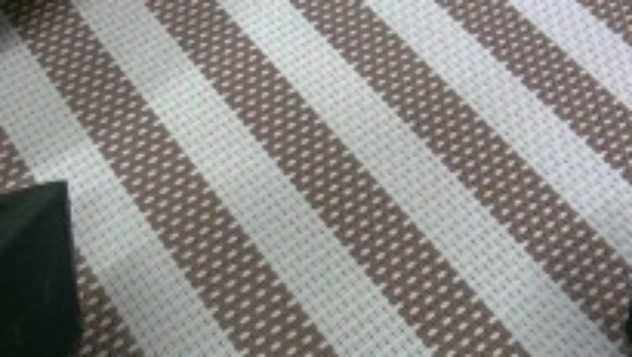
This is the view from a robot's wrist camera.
Does pixel (334, 84) lie beyond 70 mm of the camera? Return JSON.
Answer:
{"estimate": true}
Point to a striped placemat, then give the depth in millimeters. Return JSON.
Answer:
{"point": [334, 140], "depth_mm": 113}
Of the two, pixel (29, 32) and pixel (553, 324), which is closest to the camera? Return JSON.
Answer:
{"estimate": "pixel (553, 324)"}
